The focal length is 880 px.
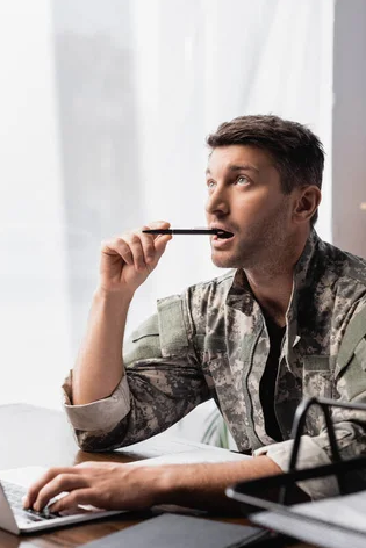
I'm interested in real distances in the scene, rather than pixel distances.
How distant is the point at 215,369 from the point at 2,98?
55.8 inches

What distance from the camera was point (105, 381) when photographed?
1.53 meters

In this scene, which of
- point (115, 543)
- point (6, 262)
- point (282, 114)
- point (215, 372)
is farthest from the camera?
point (282, 114)

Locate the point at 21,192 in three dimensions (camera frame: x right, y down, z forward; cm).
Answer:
(-51, -26, 278)

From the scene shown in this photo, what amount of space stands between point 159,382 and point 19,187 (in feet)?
4.31

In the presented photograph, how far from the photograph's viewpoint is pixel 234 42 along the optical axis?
3.23m

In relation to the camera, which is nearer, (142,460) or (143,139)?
(142,460)

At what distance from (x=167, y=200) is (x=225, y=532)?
7.27 ft

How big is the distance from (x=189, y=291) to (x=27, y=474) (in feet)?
1.94

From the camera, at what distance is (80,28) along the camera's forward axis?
9.44ft

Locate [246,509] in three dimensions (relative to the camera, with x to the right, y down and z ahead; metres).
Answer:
(0.05, 0.18, 0.69)

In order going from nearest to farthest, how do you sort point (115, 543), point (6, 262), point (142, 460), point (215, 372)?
point (115, 543) < point (142, 460) < point (215, 372) < point (6, 262)

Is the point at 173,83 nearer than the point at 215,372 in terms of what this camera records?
No

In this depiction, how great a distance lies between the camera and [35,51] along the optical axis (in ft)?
9.17

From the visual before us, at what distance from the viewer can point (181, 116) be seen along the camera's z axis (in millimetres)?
3095

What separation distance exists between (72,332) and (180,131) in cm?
80

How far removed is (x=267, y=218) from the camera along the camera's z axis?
1605 millimetres

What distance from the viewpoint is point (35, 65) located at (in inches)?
110

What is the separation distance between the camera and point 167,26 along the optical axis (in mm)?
3050

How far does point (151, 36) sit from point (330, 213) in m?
1.06

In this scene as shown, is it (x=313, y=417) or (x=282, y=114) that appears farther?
(x=282, y=114)

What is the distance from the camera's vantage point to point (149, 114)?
303 cm

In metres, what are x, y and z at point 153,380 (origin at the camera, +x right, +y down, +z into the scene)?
(-0.05, 0.20, 1.65)
